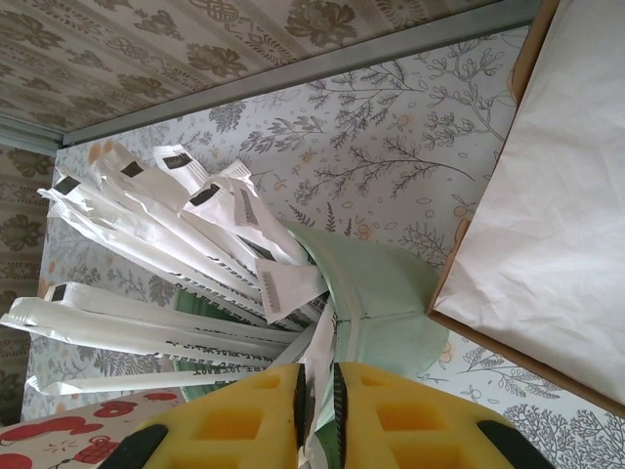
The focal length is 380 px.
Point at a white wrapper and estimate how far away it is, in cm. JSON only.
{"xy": [68, 324], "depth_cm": 15.3}
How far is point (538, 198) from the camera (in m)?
0.211
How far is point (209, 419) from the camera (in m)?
0.068
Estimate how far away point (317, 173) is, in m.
0.353
